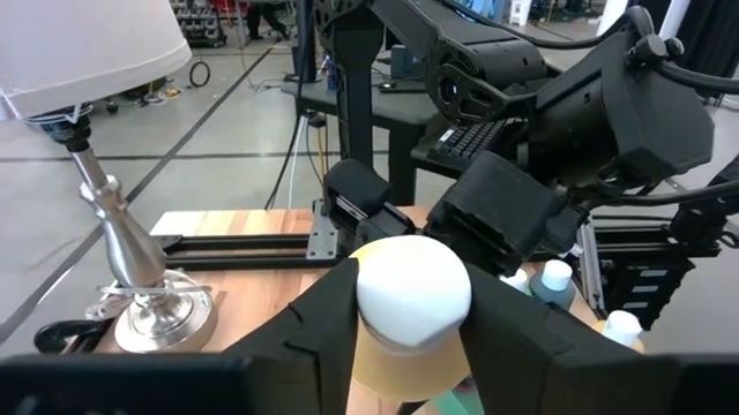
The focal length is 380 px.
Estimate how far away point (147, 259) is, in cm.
45.2
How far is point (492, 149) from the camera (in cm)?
26.3
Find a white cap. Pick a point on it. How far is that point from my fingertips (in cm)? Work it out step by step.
Where the fingertips would meet: pixel (407, 276), depth ≈ 11.0 cm
White cap: pixel (558, 271), depth ≈ 40.4 cm
Ahead = object depth - fingertip depth = 40.4 - 11.0 = 29.4 cm
Right of the fingertips ≈ 19.2 cm
Down from the fingertips ≈ 4.7 cm
Straight-line distance = √(ahead² + right² + down²) = √(29.4² + 19.2² + 4.7²) = 35.4 cm
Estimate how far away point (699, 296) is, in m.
1.669
